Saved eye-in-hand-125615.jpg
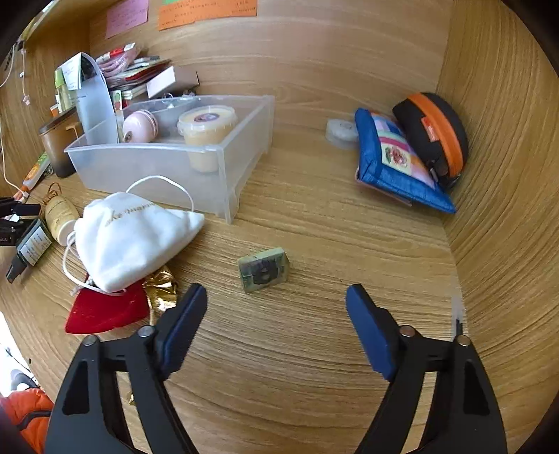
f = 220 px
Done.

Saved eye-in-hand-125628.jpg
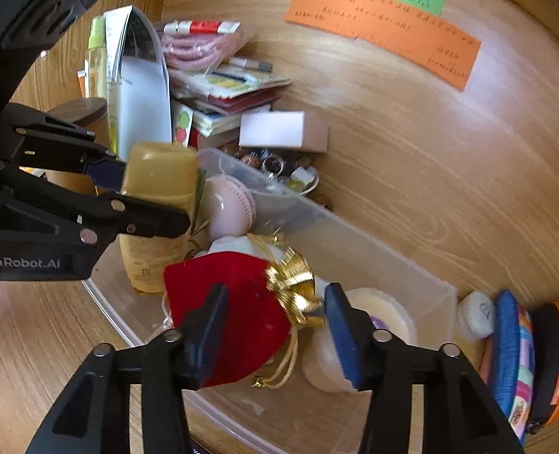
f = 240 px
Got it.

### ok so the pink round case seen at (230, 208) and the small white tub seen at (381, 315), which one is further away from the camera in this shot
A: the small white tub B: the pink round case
B

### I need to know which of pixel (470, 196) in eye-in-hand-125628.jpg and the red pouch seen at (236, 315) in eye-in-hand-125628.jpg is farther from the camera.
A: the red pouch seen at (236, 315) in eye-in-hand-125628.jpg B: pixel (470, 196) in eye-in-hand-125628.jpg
B

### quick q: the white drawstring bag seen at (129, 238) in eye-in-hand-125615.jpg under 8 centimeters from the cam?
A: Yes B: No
B

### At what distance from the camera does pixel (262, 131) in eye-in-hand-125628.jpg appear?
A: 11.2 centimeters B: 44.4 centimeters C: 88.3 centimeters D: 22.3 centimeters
D

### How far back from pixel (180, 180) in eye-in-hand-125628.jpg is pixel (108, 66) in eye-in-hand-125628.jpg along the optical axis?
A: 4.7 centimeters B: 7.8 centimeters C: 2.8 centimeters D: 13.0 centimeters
B

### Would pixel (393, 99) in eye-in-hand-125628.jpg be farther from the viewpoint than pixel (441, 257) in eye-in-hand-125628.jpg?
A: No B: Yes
A

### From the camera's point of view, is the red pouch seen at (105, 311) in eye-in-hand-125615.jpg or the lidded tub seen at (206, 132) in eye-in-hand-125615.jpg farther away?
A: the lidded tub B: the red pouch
A

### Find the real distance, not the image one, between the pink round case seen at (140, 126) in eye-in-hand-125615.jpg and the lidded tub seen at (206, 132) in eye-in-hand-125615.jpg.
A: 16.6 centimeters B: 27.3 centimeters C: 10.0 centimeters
A

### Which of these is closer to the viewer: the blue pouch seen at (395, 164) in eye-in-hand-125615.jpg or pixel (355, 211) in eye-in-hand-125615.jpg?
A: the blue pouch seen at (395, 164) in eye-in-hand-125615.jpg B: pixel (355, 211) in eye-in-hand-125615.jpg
A

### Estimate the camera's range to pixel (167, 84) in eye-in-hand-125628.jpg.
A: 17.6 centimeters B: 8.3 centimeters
A

